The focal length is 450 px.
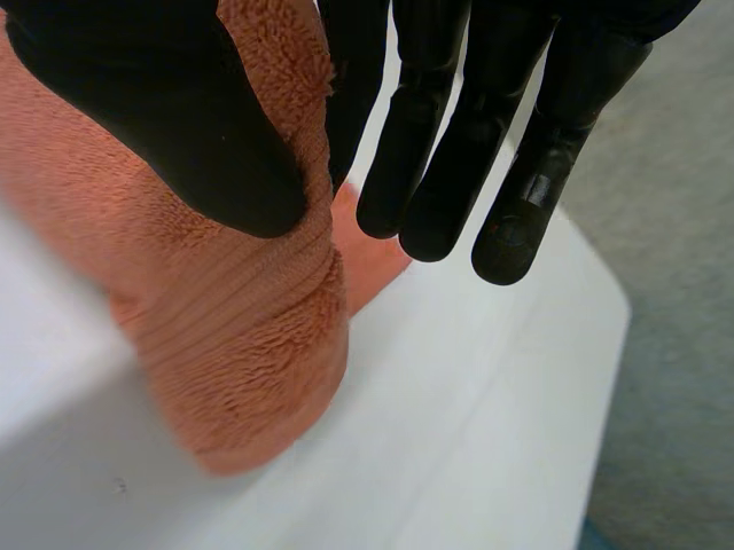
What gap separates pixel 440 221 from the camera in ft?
0.410

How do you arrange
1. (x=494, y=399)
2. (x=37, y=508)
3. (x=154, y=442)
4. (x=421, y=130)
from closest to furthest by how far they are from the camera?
1. (x=421, y=130)
2. (x=37, y=508)
3. (x=154, y=442)
4. (x=494, y=399)

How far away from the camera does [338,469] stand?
0.793 feet

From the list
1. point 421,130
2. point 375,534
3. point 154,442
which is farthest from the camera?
point 375,534

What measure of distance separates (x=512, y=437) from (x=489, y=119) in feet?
0.960

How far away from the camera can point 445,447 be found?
0.298m

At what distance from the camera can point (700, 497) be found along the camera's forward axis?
73.5 centimetres

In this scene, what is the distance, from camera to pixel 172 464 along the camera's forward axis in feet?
0.632

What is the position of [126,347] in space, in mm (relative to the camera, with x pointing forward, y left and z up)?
(199, 105, -34)

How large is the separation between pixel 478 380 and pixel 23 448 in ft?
0.938

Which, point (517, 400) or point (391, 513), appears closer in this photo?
point (391, 513)

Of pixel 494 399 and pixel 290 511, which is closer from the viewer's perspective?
pixel 290 511

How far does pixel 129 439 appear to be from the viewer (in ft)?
0.612

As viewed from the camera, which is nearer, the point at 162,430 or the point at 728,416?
the point at 162,430

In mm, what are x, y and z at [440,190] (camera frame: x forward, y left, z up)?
(125, -22, 22)

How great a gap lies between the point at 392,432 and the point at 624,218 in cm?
53.3

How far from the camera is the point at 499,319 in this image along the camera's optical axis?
41.1 centimetres

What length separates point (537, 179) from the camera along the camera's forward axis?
0.113m

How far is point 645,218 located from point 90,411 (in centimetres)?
68.1

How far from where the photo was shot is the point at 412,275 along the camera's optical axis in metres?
0.359

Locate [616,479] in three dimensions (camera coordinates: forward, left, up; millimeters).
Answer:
(809, -458, -377)

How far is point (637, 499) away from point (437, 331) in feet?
2.376

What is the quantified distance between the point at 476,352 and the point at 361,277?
0.395 feet
